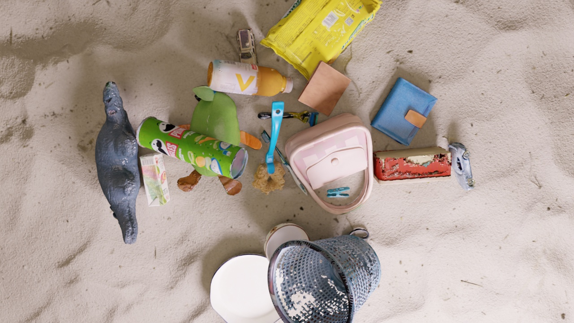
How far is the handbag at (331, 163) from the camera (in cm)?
97.5
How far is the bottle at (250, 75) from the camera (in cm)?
92.0
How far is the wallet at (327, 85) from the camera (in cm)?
92.8
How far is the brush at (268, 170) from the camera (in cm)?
92.2
